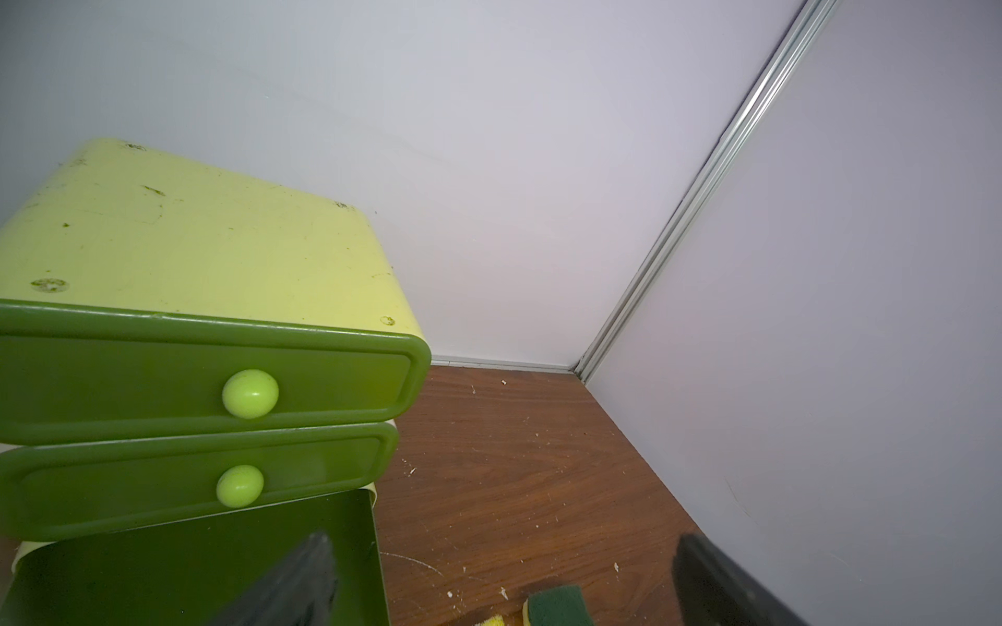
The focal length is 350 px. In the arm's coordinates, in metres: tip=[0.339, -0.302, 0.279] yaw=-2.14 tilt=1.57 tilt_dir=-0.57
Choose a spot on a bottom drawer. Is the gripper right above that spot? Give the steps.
Bottom drawer: at (165, 575)
Spot straight below the gripper: (448, 610)
Offset right in the image: about -0.144 m
Offset up in the image: about 0.080 m
Image right, in the arm's axes = (cos(yaw), sin(yaw)) = (cos(-2.14), sin(-2.14)) = (-0.539, -0.842)
Image up, in the arm's axes = (-sin(yaw), cos(yaw)) = (0.842, -0.539)
Move = offset right * image right + offset up * image up = -0.144 * (-0.539, -0.842) + 0.080 * (0.842, -0.539) = (0.145, 0.078) m
Goal = tip + move = (0.339, -0.302) + (0.145, 0.078) = (0.484, -0.224) m
Length of the move = sqrt(0.145^2 + 0.078^2) = 0.165 m
Lined up (within 0.02 m)? 0.165 >= 0.02, so no
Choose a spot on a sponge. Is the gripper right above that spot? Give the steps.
Sponge: at (555, 607)
Spot straight below the gripper: (448, 610)
Offset right in the image: about 0.166 m
Offset up in the image: about 0.126 m
Image right, in the arm's axes = (cos(yaw), sin(yaw)) = (cos(-2.14), sin(-2.14)) = (-0.539, -0.842)
Image up, in the arm's axes = (-sin(yaw), cos(yaw)) = (0.842, -0.539)
Move = offset right * image right + offset up * image up = 0.166 * (-0.539, -0.842) + 0.126 * (0.842, -0.539) = (0.017, -0.208) m
Goal = tip + move = (0.339, -0.302) + (0.017, -0.208) = (0.356, -0.510) m
Length of the move = sqrt(0.017^2 + (-0.208)^2) = 0.209 m
Lined up (within 0.02 m)? 0.209 >= 0.02, so no
